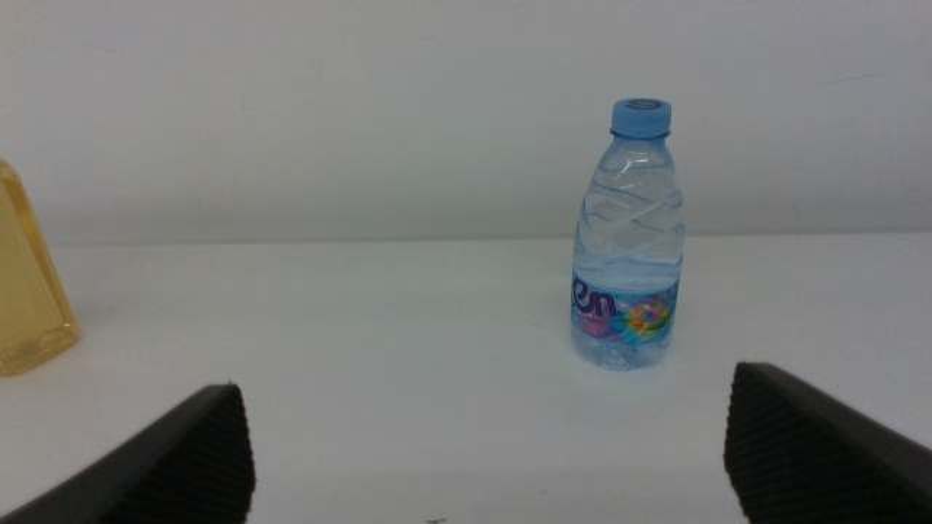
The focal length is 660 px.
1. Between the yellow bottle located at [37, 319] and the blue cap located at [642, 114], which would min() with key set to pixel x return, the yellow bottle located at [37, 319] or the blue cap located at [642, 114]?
The yellow bottle.
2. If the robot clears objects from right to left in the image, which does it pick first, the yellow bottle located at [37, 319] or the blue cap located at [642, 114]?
The blue cap.
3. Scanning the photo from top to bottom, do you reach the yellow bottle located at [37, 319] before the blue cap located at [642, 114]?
No.
